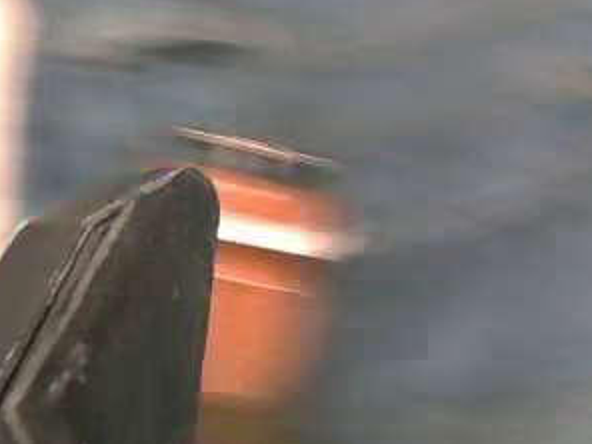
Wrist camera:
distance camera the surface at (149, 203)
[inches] 3.2 in.
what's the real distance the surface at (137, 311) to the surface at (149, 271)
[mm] About 5 mm.
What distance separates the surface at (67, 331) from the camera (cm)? Roughly 6.6 cm.
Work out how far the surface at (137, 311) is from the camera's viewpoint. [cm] Looks like 7.7 cm.
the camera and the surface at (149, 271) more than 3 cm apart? yep
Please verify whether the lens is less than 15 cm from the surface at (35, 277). yep
